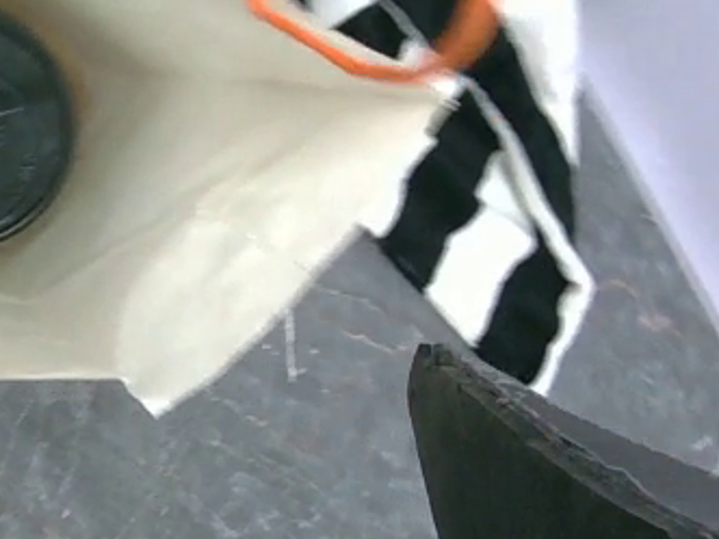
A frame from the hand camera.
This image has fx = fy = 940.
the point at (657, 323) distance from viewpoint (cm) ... 78.7
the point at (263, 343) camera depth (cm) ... 55.2
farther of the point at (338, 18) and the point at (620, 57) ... point at (620, 57)
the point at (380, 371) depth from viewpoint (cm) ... 60.7
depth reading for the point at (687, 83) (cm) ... 72.6
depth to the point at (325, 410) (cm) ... 57.8
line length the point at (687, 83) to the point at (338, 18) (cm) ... 29.7
